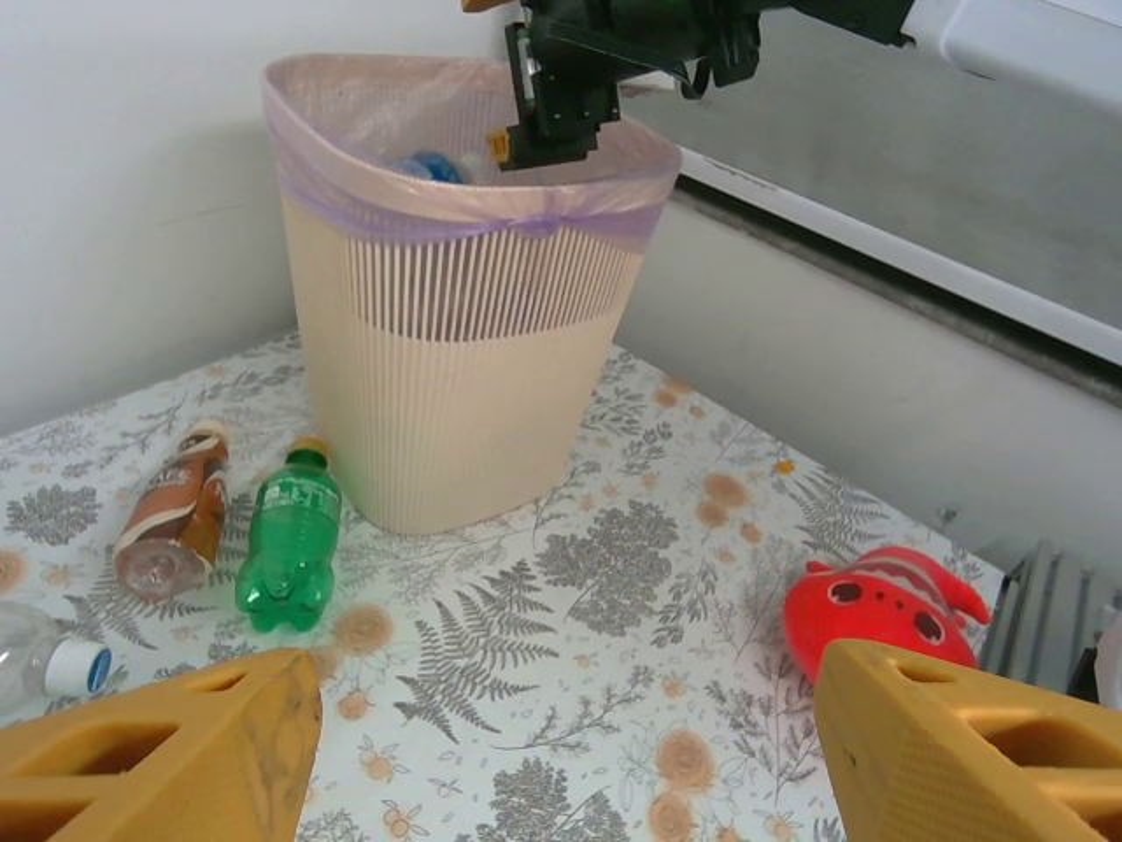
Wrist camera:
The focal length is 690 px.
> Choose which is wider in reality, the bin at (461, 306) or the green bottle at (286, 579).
the bin
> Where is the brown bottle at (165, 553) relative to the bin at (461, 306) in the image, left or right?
left
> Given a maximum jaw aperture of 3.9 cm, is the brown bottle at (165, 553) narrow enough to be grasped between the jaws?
no
